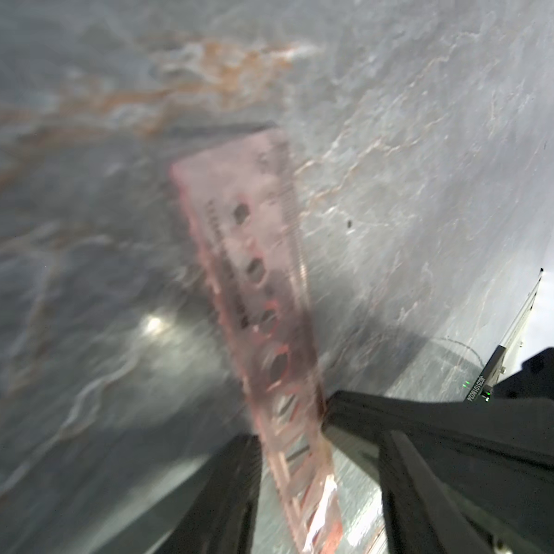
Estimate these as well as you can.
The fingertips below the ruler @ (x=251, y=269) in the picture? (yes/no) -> yes
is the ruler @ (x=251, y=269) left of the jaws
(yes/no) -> yes
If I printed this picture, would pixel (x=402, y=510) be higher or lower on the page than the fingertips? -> lower
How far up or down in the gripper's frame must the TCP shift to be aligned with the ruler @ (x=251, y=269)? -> up: 5.4 centimetres
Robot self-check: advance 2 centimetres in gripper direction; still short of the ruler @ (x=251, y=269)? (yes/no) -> no
